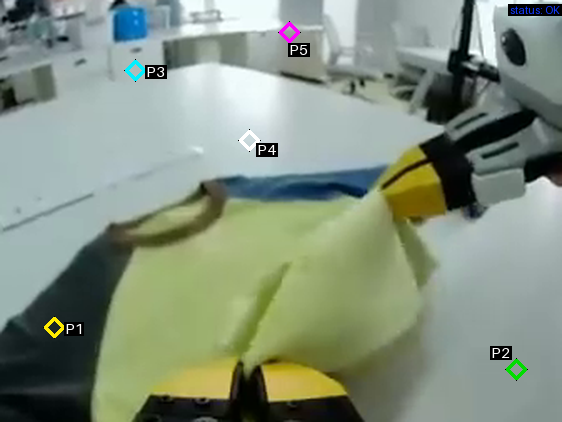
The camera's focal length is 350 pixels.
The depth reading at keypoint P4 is 53.1cm.
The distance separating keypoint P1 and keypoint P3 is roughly 232.7cm.
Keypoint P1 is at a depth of 21.5cm.
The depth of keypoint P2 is 20.5cm.
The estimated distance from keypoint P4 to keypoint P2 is 45.8cm.
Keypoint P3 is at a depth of 213.0cm.
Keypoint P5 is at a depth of 297.6cm.
